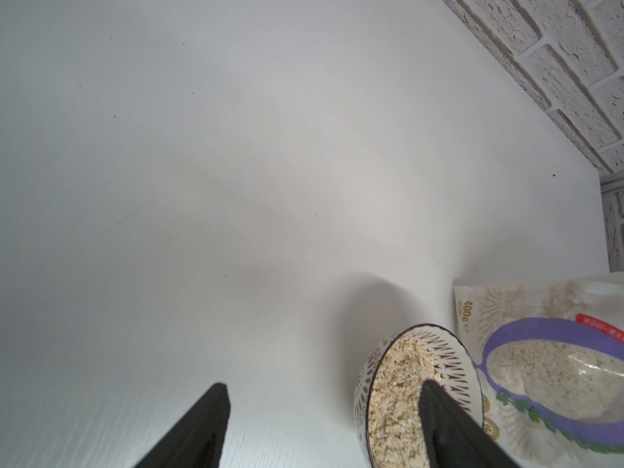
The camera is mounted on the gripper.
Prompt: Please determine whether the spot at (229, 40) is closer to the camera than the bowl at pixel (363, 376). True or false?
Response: false

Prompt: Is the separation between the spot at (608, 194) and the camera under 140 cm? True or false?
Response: true

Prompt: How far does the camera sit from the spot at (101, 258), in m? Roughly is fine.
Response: Estimated at 0.17 m.

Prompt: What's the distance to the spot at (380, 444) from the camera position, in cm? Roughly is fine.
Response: Approximately 18 cm.

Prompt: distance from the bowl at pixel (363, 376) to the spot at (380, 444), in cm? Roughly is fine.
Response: Straight line: 5 cm.

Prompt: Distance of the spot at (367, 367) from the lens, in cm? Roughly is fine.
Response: The depth is 18 cm.

